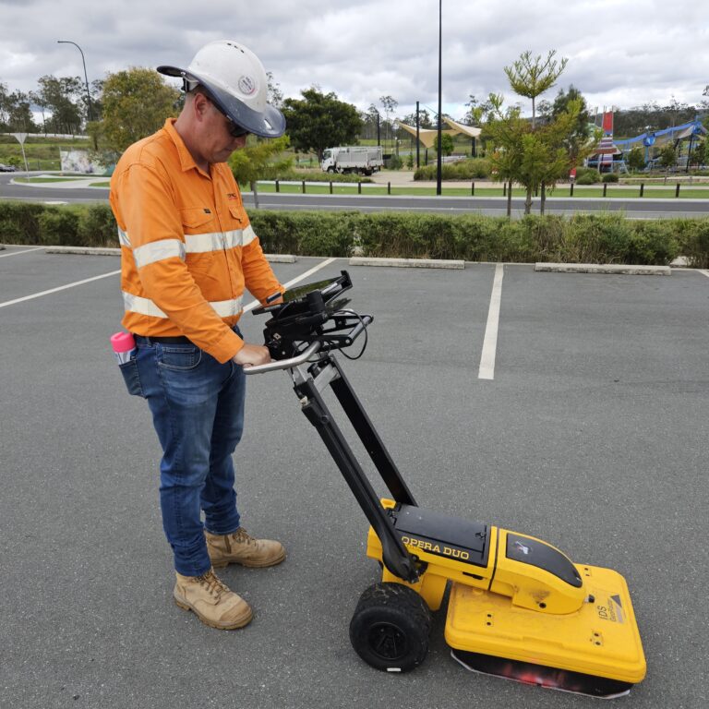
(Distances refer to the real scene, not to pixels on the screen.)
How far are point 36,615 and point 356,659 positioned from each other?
1.33 m

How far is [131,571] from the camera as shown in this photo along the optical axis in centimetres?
264

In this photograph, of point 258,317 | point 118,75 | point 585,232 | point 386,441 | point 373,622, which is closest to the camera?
point 373,622

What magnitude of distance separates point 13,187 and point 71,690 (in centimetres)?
3706

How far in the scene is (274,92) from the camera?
5191 centimetres

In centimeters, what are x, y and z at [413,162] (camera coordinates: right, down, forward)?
(489, -1599, 4862)

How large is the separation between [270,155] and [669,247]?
8076mm

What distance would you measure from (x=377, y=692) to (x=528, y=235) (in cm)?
817

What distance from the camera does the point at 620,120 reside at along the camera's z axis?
71.1m

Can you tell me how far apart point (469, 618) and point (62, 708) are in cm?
142

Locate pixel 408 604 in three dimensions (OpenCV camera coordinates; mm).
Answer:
(192, 886, 2066)

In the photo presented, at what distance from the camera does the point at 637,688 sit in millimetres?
2039

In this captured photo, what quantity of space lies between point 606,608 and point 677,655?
1.13 ft

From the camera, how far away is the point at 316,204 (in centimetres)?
2247

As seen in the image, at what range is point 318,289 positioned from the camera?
2109 millimetres

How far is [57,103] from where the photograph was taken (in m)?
74.9

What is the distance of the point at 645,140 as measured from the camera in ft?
144

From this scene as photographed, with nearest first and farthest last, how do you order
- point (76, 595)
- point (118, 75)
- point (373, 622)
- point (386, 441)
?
point (373, 622), point (76, 595), point (386, 441), point (118, 75)

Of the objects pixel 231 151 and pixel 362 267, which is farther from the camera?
pixel 362 267

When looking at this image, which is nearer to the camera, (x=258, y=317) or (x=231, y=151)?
(x=231, y=151)

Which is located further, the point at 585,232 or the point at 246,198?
the point at 246,198

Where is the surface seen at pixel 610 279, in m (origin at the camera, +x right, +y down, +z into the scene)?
(3.58, -1.05, 8.13)

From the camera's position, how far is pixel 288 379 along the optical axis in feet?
15.7
